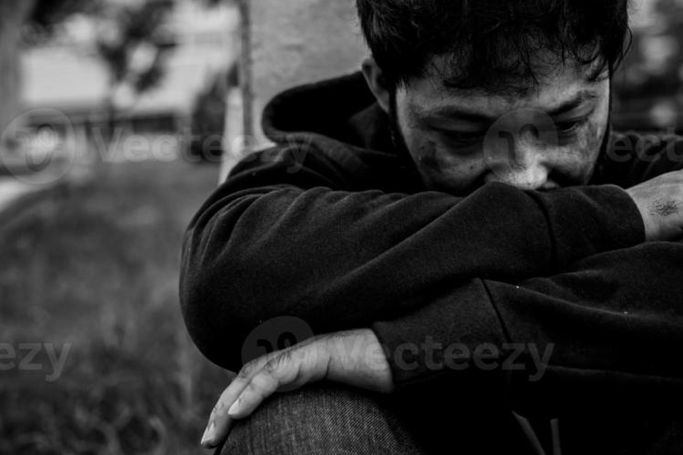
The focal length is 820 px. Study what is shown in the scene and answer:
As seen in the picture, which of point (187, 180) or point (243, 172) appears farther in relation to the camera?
point (187, 180)

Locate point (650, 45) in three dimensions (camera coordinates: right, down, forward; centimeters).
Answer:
(1030, -605, 2694)

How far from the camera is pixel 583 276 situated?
51.8 inches

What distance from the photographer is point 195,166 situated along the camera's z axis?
11574 millimetres

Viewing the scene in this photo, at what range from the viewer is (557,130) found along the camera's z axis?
1552 mm

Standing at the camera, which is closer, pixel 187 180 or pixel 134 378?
pixel 134 378

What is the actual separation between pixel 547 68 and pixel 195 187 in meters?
7.91

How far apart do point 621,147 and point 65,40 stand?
1832 centimetres

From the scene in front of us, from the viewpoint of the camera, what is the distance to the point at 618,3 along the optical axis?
152 centimetres

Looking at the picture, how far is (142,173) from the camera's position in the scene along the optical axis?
37.3 ft

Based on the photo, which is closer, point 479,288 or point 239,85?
point 479,288

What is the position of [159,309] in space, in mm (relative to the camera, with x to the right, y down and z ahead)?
(-924, 414, 4202)

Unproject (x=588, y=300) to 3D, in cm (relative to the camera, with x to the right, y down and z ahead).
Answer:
(39, 11, 131)

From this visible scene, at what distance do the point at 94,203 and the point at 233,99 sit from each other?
5755mm

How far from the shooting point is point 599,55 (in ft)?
5.05

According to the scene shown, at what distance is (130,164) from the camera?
13.7 meters

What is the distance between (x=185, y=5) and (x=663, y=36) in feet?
147

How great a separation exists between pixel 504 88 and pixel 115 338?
2.72 metres

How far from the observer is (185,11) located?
62169mm

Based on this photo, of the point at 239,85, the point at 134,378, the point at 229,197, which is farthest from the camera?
the point at 134,378

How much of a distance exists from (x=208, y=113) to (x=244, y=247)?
8695 mm

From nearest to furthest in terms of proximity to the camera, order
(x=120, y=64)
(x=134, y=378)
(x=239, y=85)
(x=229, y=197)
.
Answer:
(x=229, y=197), (x=239, y=85), (x=134, y=378), (x=120, y=64)

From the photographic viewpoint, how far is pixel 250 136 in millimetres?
2336
